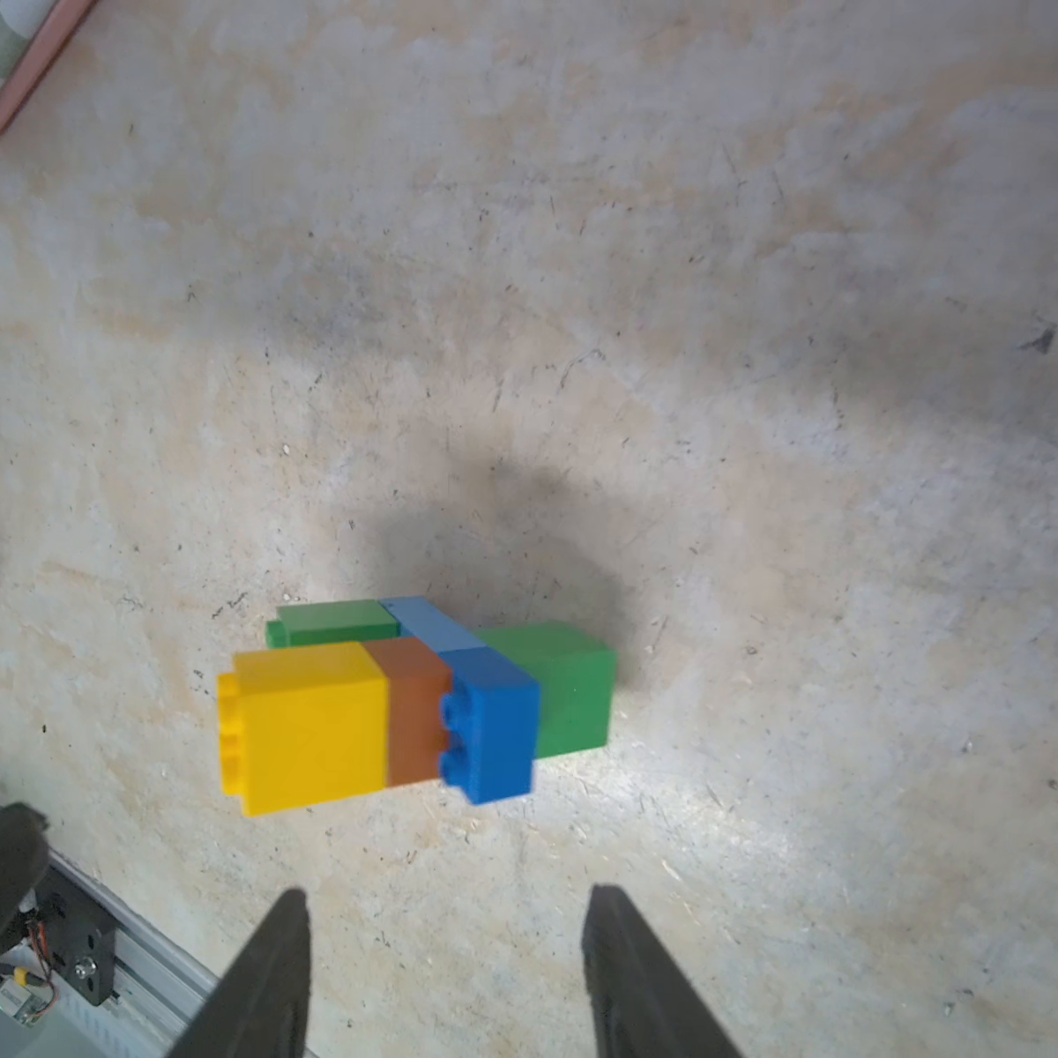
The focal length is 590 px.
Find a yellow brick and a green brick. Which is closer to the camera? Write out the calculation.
Yellow brick: pixel (304, 699), depth ≈ 14.5 cm
Green brick: pixel (352, 622), depth ≈ 19.1 cm
Depths: 14.5 < 19.1
Answer: yellow brick
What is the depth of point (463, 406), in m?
0.231
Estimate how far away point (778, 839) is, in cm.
20.2
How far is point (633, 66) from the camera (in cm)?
18.5
